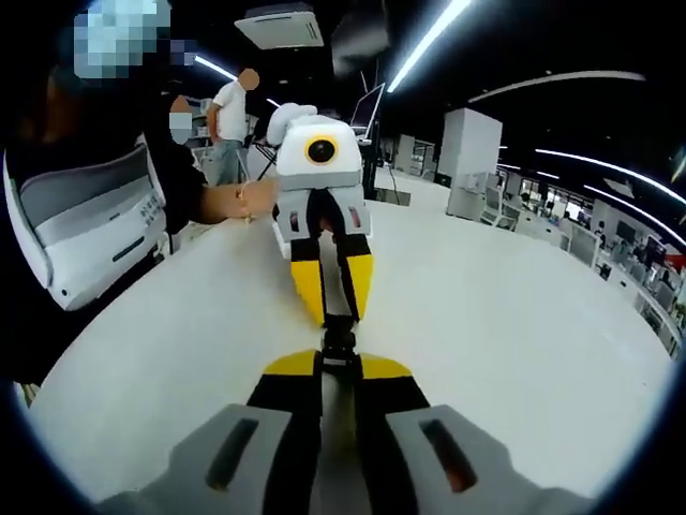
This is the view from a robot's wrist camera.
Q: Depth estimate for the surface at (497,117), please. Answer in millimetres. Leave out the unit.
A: 3332
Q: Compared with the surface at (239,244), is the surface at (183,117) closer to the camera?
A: No
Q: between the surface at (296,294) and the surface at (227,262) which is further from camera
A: surface at (227,262)
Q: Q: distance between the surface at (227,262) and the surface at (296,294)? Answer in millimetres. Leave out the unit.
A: 99
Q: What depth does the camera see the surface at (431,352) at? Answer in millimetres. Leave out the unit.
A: 158
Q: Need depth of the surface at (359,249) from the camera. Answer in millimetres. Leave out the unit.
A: 187
